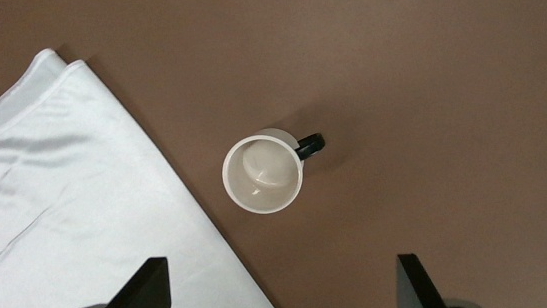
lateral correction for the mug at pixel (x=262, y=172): Left
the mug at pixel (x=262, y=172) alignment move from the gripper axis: Left 51 mm and down 57 mm
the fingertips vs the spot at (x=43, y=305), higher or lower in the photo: Higher
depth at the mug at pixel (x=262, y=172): 545 mm
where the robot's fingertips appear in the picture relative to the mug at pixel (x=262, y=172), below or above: Below
